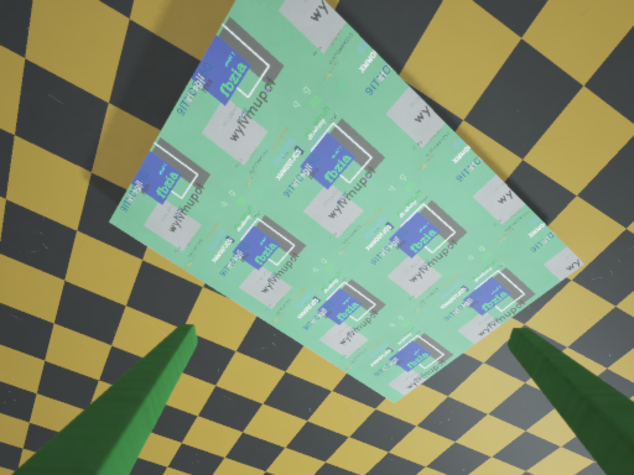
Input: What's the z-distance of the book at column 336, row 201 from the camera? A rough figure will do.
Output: It's 16 cm away.
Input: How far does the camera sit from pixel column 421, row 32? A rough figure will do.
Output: The depth is 15 cm.
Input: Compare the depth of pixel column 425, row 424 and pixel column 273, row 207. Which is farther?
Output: pixel column 425, row 424
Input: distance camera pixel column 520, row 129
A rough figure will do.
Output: Around 16 cm.
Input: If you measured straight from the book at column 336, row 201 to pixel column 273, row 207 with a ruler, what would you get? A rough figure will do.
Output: The distance is about 3 cm.
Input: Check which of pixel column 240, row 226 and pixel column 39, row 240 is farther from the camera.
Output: Pixel column 39, row 240, I'd say.
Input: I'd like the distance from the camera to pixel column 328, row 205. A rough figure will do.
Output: I'd estimate 16 cm.
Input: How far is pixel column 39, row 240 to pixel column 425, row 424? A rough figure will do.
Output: I get 33 cm.
